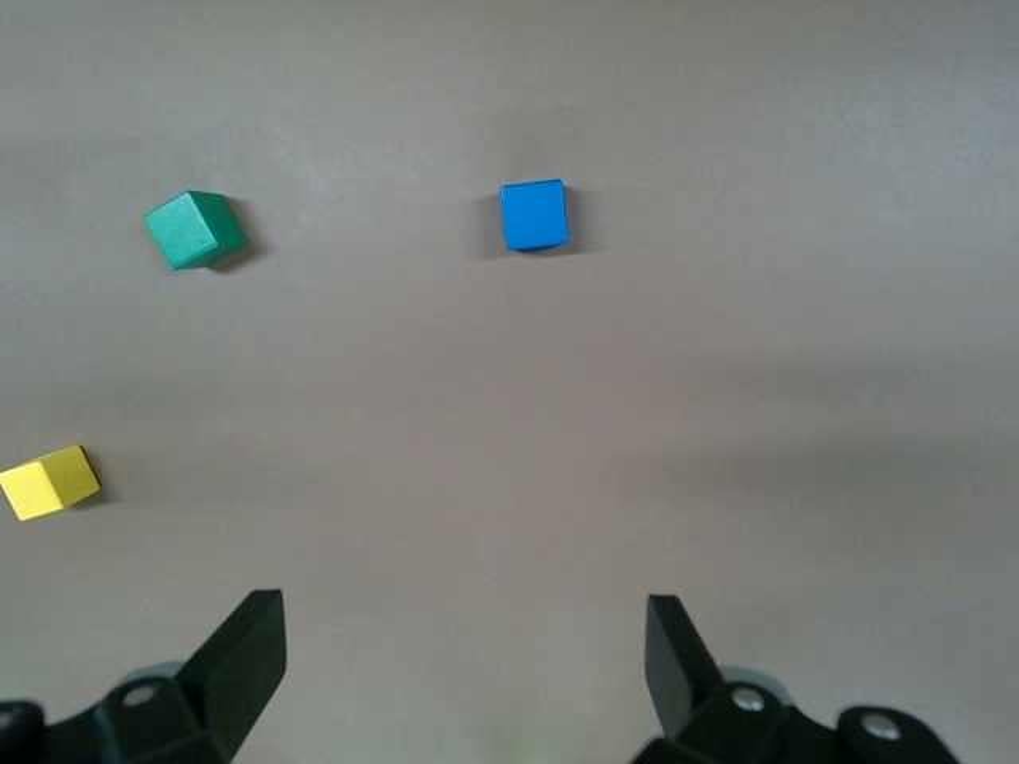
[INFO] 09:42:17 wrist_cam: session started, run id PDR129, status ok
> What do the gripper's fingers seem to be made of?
They look like black plastic or metal, with metal screws.
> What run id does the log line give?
PDR129
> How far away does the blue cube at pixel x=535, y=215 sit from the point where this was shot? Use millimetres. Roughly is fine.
~481 mm.
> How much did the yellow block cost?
I can't tell its price from the photo.
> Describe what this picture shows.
Three small cubes, one green, one blue and one yellow, sit spread out on a plain grey surface, with two black gripper fingers at the bottom edge.
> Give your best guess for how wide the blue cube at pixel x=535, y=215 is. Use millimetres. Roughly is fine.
~51 mm.
